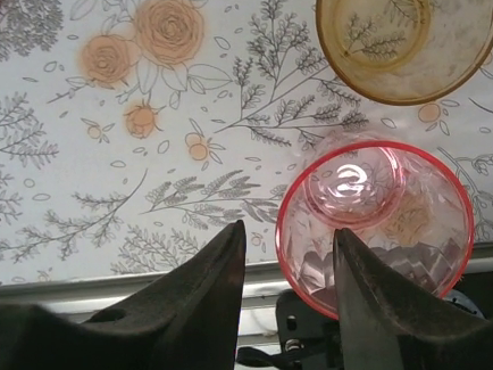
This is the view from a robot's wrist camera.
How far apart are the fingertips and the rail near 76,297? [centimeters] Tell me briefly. 21.9 cm away.
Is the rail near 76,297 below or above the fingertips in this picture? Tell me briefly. In the picture, the rail near 76,297 is below the fingertips.
